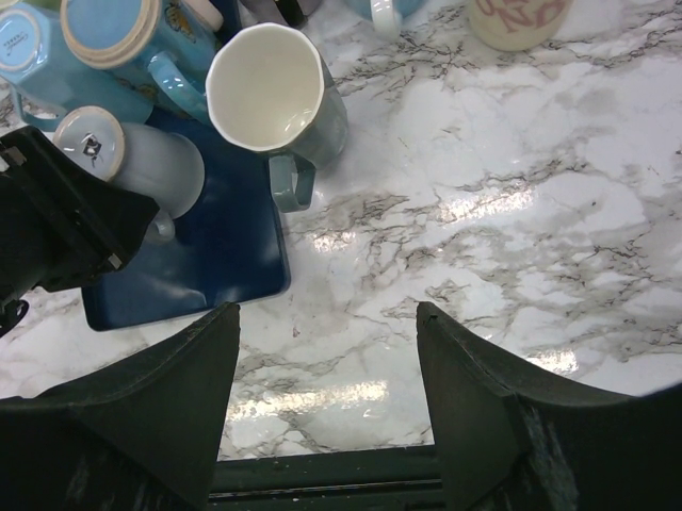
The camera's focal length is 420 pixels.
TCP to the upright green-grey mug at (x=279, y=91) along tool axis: 0.201 metres
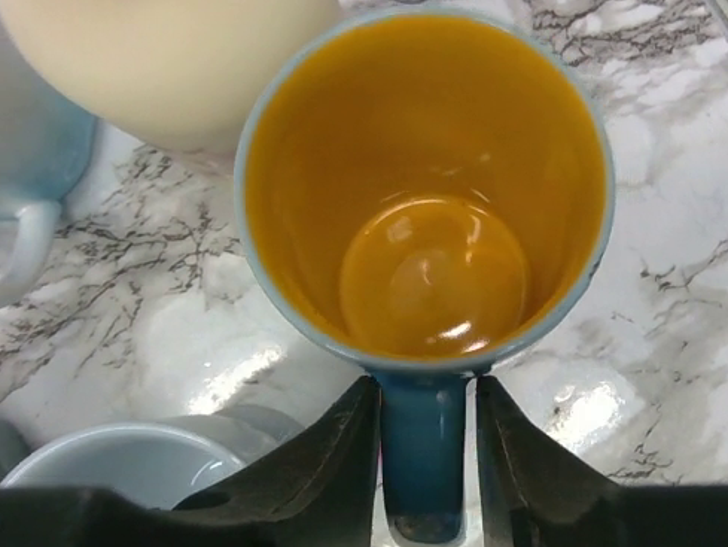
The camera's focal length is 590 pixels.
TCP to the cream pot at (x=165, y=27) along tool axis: 0.045 metres
